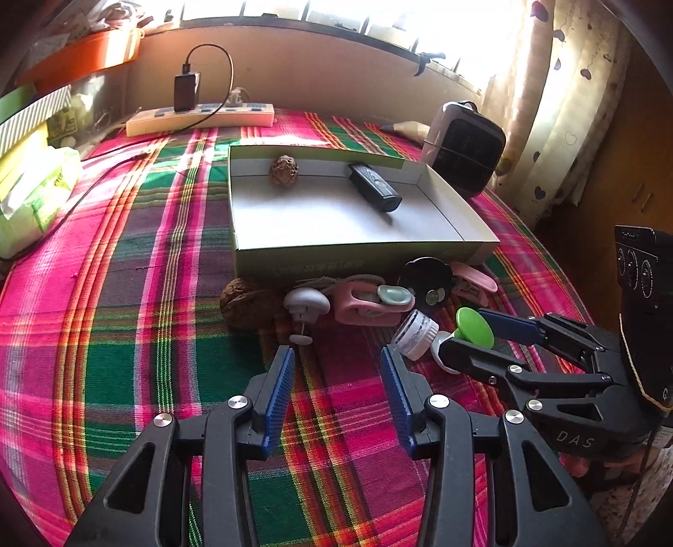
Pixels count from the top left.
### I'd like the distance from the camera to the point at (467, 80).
19.2 inches

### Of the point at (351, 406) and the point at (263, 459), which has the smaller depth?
the point at (263, 459)

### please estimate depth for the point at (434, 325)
5.5 inches

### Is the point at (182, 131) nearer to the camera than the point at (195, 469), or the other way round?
the point at (195, 469)

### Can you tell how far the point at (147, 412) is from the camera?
3.6 inches

